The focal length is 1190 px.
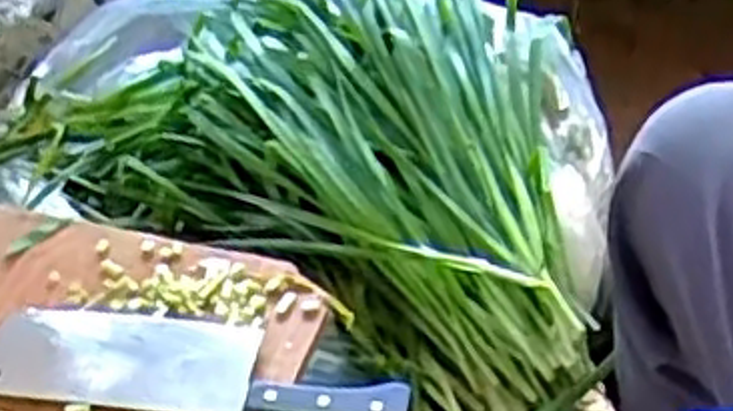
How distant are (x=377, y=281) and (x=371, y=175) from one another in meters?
0.076

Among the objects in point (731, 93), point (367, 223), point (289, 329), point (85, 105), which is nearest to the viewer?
point (731, 93)

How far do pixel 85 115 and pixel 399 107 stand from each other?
0.326m

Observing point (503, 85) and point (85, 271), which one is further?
point (503, 85)

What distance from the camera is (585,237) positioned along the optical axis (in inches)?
32.31

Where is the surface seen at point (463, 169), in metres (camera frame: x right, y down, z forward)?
(0.069, -0.025, 0.842)

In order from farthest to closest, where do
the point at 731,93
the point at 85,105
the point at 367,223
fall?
the point at 85,105 > the point at 367,223 > the point at 731,93

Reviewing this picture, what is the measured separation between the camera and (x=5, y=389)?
0.733 meters

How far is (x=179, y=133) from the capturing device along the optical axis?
3.242ft

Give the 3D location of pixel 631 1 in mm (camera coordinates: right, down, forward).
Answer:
(302, -232, 1359)

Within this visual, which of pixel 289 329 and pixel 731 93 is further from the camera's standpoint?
pixel 289 329

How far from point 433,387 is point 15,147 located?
0.471m

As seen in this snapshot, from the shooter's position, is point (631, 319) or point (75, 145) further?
point (75, 145)

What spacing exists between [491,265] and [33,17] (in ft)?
2.109

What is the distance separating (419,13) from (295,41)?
0.100 meters

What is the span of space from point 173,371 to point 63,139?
1.215 ft

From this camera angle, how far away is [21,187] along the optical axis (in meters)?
1.012

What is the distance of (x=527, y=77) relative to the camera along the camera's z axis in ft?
2.996

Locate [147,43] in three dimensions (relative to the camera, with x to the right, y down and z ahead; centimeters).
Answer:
(-21.3, -15.7, 117.2)

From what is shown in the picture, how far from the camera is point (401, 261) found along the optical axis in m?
0.800

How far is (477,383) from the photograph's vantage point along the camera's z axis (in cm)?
79.4

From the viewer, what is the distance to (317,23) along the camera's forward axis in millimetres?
964

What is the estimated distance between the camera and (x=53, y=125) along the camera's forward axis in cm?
103.8
